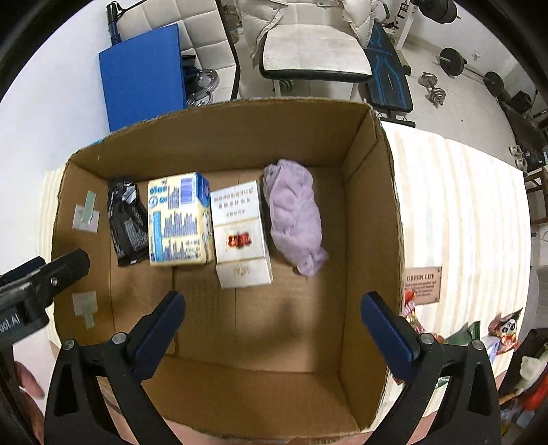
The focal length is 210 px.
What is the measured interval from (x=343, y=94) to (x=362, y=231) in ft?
3.873

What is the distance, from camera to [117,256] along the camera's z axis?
0.218 metres

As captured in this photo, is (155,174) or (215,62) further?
(215,62)

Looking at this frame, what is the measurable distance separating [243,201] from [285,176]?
2.23 inches

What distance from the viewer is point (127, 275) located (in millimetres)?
237

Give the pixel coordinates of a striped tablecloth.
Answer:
[459,212]

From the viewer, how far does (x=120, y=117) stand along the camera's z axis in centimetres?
48.9

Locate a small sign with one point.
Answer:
[423,282]

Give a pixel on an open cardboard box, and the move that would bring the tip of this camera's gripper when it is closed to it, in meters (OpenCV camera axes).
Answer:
[370,212], offset (0.076, -0.052, 0.025)

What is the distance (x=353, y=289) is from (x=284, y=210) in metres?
0.100

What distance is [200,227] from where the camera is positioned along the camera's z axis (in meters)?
0.196

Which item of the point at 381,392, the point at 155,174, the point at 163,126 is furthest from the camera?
the point at 155,174

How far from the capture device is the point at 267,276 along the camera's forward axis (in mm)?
203

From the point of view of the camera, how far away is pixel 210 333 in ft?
0.719

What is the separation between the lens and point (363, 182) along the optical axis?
0.163m

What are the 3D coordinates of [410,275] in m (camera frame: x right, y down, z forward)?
(0.168, 0.052, 0.213)

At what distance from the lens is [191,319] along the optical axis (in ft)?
0.733

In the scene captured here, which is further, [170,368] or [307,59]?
[307,59]

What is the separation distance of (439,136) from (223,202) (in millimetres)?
328

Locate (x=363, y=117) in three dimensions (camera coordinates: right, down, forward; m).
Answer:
(0.070, -0.089, 0.134)

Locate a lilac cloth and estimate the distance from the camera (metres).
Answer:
(294, 215), 0.178 metres

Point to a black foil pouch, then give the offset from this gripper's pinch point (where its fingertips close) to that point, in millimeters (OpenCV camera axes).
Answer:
(127, 223), offset (-176, -48, 84)
